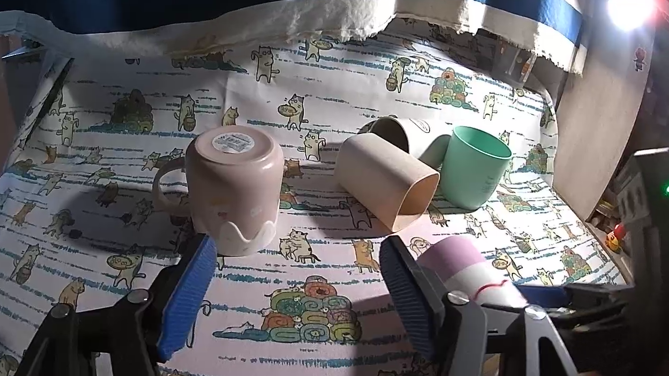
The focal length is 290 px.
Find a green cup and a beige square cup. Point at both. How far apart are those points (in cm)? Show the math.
Green cup: at (476, 159), depth ≈ 29.8 cm
Beige square cup: at (382, 176), depth ≈ 28.2 cm
Difference across the image ≈ 13.0 cm
Depth difference = 29.8 − 28.2 = 1.6 cm
Total distance = √(difference across the image² + depth difference²) = √(13.0² + 1.6²) = 13.1 cm
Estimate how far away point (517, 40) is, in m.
0.347
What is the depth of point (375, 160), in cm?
29.3
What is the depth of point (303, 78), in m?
0.397
